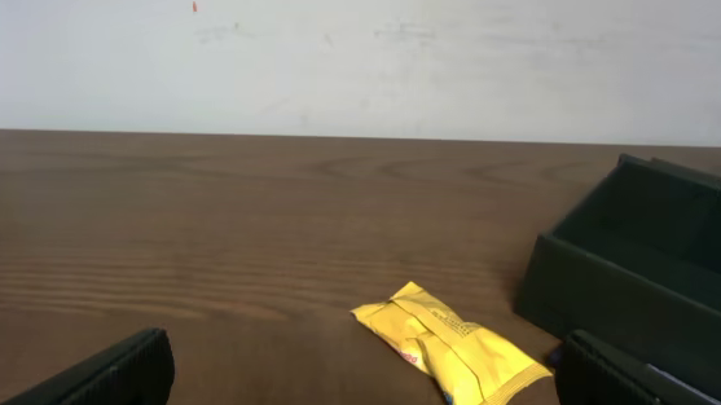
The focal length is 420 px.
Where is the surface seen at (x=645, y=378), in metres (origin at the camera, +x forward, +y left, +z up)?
(0.070, -0.048, -0.030)

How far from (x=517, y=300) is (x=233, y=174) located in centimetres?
35.1

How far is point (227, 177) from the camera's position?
19.73 inches

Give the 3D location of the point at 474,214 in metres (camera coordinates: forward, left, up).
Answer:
(0.451, -0.122, -0.012)

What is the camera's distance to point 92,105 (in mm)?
607

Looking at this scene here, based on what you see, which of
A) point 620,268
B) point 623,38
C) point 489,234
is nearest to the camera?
point 620,268

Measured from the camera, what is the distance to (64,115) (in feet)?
2.021

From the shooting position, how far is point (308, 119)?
2.009 feet

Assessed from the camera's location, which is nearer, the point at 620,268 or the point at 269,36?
the point at 620,268

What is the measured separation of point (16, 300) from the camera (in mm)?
323

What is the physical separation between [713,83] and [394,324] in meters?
0.596

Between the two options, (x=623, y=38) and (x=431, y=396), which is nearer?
(x=431, y=396)

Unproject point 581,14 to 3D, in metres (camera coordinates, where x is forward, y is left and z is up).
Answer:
(0.532, -0.282, 0.239)

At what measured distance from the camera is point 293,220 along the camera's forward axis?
1.413 ft

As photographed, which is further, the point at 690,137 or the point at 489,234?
the point at 690,137

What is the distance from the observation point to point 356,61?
22.36 inches

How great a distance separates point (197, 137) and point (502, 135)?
0.443m

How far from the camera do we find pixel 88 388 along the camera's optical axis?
0.068 m

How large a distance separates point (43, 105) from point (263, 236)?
456mm

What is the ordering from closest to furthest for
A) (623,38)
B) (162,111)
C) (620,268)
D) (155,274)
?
1. (620,268)
2. (155,274)
3. (623,38)
4. (162,111)

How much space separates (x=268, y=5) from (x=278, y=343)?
427 millimetres

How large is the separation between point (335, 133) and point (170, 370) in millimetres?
546

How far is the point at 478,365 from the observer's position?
255 millimetres
